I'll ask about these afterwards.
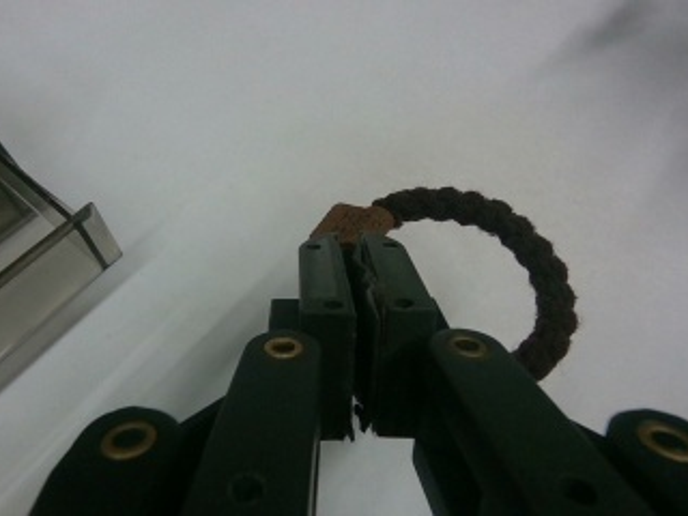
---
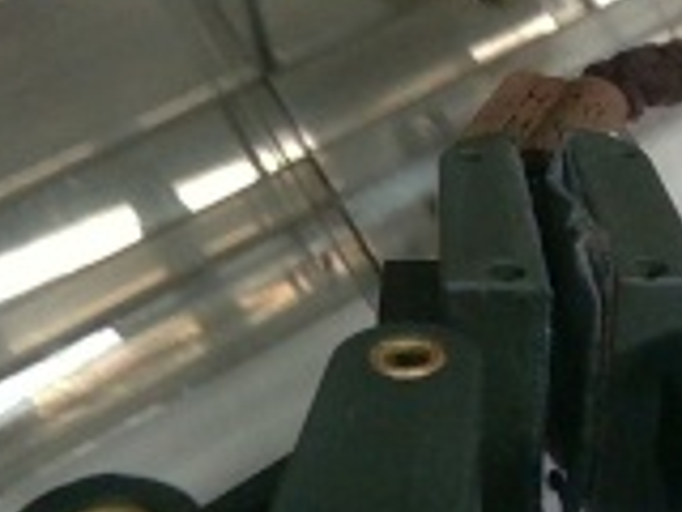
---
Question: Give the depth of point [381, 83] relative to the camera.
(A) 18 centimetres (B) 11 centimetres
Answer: A

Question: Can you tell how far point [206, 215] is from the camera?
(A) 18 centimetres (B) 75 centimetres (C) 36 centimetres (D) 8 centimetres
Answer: A

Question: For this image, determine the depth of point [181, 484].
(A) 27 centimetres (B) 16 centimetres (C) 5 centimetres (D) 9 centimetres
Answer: B

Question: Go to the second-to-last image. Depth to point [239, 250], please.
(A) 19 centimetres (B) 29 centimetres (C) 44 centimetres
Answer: A

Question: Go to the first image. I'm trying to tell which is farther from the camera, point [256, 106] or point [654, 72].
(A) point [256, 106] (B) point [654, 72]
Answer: B

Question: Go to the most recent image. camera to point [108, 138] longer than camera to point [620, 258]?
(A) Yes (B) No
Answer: A

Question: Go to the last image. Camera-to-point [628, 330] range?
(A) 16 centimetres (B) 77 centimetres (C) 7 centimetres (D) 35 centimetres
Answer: C

